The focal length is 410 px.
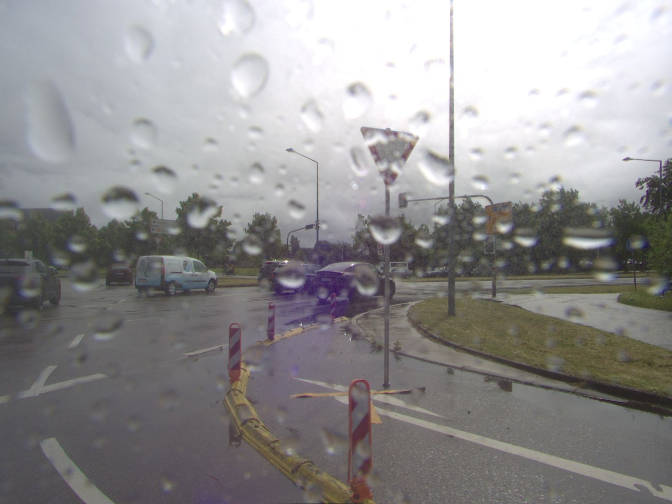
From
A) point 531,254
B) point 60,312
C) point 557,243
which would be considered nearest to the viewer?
point 60,312

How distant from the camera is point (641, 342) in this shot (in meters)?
8.59

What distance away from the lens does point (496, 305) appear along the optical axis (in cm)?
1648

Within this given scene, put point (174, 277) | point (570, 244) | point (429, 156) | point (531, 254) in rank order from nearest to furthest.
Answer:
1. point (429, 156)
2. point (174, 277)
3. point (570, 244)
4. point (531, 254)

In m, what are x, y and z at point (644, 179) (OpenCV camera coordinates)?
(26.56, -6.00, 36.28)

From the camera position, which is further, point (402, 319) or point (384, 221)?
point (384, 221)

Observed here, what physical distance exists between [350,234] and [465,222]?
54.1 feet

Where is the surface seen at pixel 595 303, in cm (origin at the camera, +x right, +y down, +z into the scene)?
(1064, 202, 1714)

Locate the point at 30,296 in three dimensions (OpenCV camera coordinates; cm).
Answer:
(-834, 117, 1105)

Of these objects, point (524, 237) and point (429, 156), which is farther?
point (524, 237)

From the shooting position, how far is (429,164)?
5.33m

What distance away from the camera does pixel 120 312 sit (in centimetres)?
1226

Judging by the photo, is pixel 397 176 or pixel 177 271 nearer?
pixel 397 176

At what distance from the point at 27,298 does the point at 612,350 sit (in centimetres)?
1401

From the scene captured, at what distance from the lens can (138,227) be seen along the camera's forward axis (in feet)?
177

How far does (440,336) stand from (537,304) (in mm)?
11435

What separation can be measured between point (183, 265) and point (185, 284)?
3.02 feet

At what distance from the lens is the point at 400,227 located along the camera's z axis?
51731 mm

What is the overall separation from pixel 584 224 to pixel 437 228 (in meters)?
24.0

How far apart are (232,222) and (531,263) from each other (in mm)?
52264

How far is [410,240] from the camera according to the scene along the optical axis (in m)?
53.0

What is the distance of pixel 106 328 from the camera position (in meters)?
9.40

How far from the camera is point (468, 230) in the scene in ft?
184
